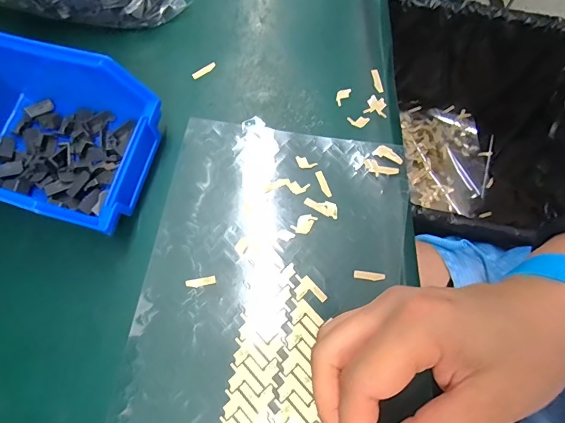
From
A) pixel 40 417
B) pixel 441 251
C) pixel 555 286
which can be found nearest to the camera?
pixel 555 286

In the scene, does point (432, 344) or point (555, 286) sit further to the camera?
point (555, 286)

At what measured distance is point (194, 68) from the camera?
1.074 feet

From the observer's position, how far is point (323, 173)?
297mm

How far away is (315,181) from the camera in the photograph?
0.969 ft

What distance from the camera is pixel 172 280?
27.9 cm

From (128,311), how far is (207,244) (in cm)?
7.4

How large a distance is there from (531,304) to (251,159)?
20.8 cm

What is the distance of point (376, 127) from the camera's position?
12.11 inches

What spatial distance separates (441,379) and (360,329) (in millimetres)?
38

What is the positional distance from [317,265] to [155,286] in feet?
0.391

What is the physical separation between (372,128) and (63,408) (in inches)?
11.89

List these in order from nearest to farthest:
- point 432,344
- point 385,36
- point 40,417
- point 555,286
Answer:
point 432,344, point 555,286, point 40,417, point 385,36

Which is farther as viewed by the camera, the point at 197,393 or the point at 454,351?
the point at 197,393

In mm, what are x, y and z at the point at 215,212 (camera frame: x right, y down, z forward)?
(-51, 1, 293)

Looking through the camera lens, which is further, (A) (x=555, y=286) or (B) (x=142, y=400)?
(B) (x=142, y=400)

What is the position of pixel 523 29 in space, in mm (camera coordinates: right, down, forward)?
(324, -244, 514)

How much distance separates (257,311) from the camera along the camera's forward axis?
0.888 feet

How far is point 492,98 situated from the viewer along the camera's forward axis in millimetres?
627

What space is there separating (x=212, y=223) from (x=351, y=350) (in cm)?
15.5

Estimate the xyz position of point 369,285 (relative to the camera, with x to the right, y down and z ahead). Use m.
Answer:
(0.062, 0.053, 0.275)

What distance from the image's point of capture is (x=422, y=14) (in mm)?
535

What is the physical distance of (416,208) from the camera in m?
0.442
